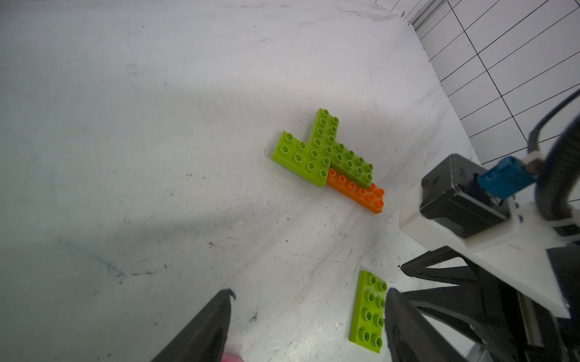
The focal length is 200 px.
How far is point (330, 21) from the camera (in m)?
0.388
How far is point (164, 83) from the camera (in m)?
0.186
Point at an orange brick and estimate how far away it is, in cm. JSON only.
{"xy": [369, 198], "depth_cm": 25.3}
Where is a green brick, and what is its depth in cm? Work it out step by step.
Pixel: (347, 162)
Opposite edges: (333, 152), (372, 180)
Size in the image = sqrt((372 - 333)^2 + (180 - 152)^2) = 48 px
True size: about 6.1 cm
Depth = focal length * true size / size in the image = 200 * 6.1 / 48 = 25.4 cm
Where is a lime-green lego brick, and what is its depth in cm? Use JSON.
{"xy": [367, 326], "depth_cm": 19.7}
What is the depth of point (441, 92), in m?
0.581
